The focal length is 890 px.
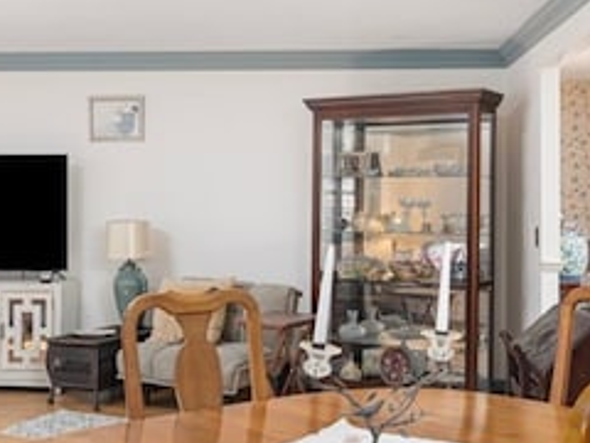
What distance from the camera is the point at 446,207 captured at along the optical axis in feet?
17.8

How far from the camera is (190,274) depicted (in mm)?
6081

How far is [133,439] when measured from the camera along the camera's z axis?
6.48 feet

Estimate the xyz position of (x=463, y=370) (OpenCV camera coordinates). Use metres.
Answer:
(1.00, 0.88, 5.37)

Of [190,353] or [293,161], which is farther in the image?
[293,161]

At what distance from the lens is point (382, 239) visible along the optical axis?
564 centimetres

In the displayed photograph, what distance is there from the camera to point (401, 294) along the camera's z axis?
5569mm

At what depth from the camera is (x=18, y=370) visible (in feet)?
19.2

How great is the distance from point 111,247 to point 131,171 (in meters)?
0.62

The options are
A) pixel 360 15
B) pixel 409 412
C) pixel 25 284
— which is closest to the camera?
pixel 409 412

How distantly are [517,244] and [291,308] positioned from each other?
4.83 ft

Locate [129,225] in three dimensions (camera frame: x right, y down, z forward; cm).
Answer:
(-108, 2, 581)

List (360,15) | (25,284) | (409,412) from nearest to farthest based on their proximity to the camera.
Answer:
(409,412) → (360,15) → (25,284)

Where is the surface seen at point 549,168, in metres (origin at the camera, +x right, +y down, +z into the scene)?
(1.44, -0.31, 5.05)

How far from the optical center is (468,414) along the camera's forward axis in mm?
2209

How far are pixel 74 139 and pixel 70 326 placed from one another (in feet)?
4.19

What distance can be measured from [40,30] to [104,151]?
105 cm

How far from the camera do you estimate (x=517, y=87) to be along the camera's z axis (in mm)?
5672

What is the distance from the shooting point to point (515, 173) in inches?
224

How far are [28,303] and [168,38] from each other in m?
1.96

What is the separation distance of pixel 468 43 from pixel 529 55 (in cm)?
59

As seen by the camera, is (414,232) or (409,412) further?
(414,232)

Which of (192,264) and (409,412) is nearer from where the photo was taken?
(409,412)
